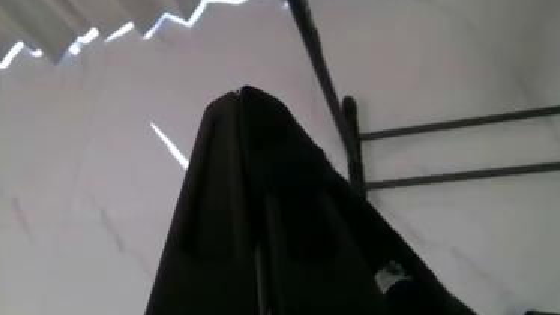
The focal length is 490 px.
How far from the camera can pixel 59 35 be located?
180.5 centimetres

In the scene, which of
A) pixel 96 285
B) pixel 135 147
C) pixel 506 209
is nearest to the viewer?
pixel 506 209

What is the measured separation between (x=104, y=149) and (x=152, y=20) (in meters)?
0.547

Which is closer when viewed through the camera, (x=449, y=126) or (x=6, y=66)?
(x=449, y=126)

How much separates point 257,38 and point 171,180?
56.0 cm

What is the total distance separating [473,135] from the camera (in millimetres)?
1288

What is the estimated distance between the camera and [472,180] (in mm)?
1239

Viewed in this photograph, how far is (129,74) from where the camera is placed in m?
1.700

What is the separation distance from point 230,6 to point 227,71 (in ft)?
0.941

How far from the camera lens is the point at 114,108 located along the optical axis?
1642mm

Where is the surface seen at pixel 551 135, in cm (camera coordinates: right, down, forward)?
(62.5, -5.5, 124.4)

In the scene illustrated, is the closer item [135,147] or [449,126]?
[449,126]

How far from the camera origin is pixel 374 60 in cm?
146.5

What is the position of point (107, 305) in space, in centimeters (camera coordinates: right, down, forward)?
(-47.3, 40.8, 131.1)

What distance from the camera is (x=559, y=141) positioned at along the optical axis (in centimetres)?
123.4

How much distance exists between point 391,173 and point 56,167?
1081 mm

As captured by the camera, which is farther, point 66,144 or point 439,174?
point 66,144

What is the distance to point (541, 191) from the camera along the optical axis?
3.918 ft

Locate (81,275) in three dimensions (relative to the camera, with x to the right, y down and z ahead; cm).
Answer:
(-57.6, 34.7, 137.7)

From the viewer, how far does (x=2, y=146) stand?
1704 mm

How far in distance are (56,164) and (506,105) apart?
1.367 metres

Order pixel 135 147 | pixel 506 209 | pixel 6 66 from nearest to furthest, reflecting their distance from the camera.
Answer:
pixel 506 209, pixel 135 147, pixel 6 66

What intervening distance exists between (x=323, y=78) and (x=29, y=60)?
1472mm
